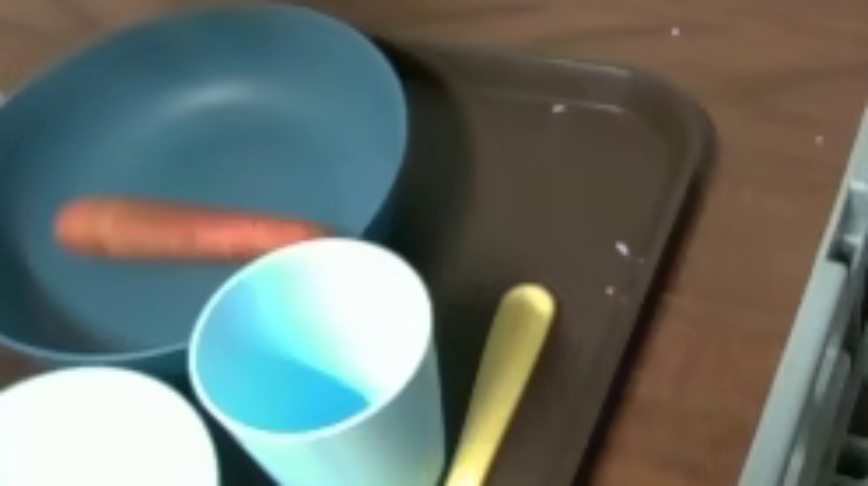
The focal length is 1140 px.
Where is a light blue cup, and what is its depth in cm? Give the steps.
Position in the image: (316, 330)
Edge pixels: (244, 271), (440, 476)
Size in the image = sqrt((440 - 244)**2 + (476 - 271)**2) = 284 px
Real size ~ 9.6 cm
Depth = focal length * real size / size in the image = 1140 * 9.6 / 284 = 38.5 cm
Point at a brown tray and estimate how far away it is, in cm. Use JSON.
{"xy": [558, 152], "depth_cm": 50.1}
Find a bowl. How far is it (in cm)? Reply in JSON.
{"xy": [68, 473], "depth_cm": 41.6}
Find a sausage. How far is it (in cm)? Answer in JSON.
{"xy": [106, 225], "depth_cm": 49.3}
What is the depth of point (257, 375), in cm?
38.0
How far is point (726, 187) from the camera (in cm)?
47.4
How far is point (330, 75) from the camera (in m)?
0.508
